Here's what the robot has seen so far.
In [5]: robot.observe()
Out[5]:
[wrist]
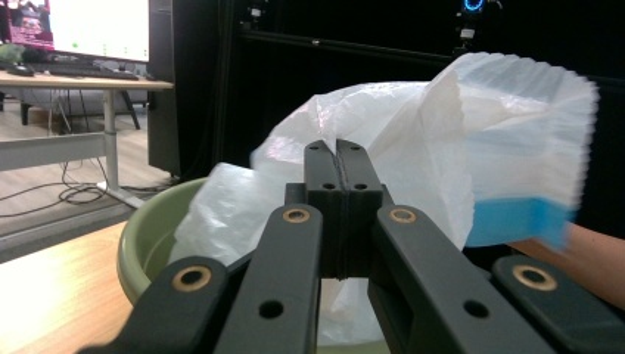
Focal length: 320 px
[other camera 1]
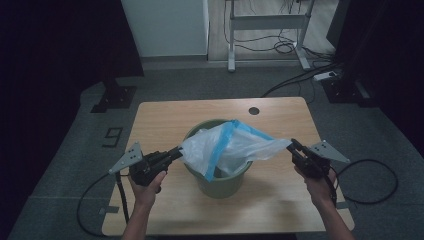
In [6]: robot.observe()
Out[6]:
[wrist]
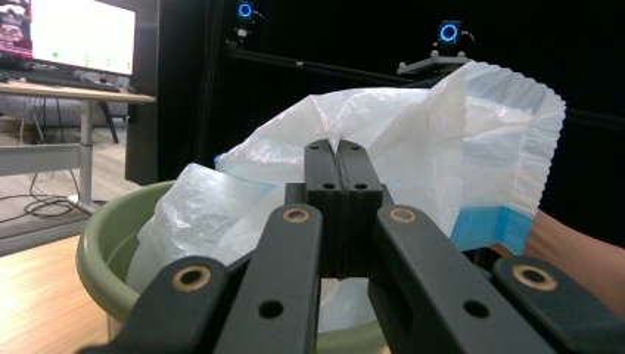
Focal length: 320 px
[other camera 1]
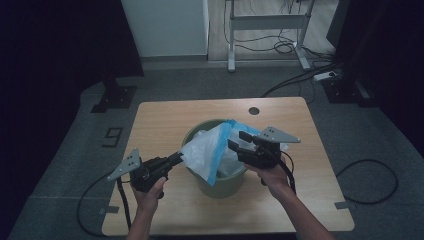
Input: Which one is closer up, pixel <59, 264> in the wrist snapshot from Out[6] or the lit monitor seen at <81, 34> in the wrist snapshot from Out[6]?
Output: pixel <59, 264> in the wrist snapshot from Out[6]
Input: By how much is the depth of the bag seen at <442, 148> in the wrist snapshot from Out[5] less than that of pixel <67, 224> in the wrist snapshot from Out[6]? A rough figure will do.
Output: 1552 mm
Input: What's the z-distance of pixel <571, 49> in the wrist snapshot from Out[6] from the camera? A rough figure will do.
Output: 976 mm
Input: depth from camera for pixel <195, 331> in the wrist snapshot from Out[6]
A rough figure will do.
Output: 48 mm
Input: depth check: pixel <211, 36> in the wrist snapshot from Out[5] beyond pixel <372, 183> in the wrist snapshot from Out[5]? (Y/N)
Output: Y
